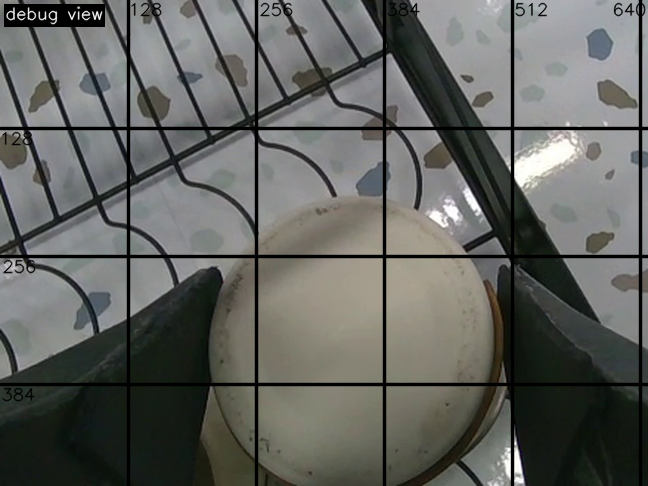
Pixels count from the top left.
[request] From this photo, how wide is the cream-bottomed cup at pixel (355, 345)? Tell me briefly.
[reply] The real-world width of the cream-bottomed cup at pixel (355, 345) is close to 6.3 centimeters.
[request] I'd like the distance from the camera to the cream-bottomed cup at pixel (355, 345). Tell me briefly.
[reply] The cream-bottomed cup at pixel (355, 345) appears at a camera distance of 12.5 centimeters.
